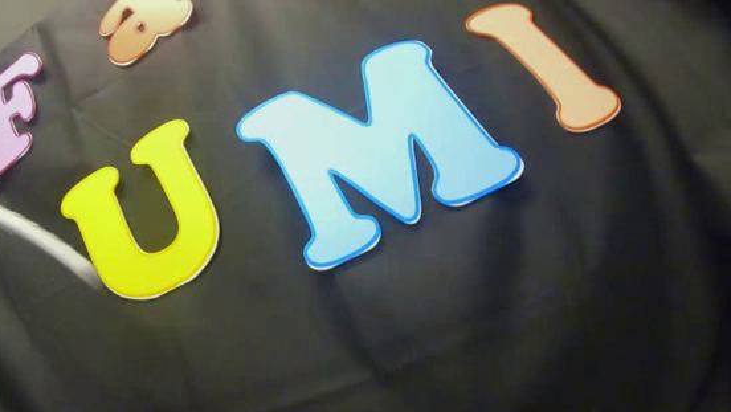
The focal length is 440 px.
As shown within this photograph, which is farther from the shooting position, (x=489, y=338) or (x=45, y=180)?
(x=45, y=180)

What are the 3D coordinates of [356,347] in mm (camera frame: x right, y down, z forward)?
(-4, 215, 559)

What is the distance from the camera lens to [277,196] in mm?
631

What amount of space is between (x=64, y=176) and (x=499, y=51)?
33.35 inches

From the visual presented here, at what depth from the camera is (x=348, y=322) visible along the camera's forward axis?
1.862 feet

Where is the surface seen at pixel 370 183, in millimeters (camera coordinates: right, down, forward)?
(8, -36, 611)

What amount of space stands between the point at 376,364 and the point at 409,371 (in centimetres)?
4.8

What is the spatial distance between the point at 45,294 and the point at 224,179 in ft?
1.45

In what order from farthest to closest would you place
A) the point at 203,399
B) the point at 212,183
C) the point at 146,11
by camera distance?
the point at 146,11, the point at 212,183, the point at 203,399

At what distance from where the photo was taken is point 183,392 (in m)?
0.56

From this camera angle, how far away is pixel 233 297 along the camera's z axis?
595 millimetres

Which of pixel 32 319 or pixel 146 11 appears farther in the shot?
pixel 146 11

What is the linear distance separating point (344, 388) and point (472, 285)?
238mm

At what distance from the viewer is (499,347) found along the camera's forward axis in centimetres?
55.2

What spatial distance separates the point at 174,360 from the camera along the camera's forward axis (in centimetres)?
57.5

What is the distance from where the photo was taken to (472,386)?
541mm

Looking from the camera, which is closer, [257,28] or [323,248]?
[323,248]

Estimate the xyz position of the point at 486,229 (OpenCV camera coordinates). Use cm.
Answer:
(17.3, 2.8, 58.6)

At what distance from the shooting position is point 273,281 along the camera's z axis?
59.5cm

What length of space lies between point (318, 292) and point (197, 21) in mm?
628

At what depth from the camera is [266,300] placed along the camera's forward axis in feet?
1.93

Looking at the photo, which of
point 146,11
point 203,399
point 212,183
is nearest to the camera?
point 203,399

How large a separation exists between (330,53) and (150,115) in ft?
1.14
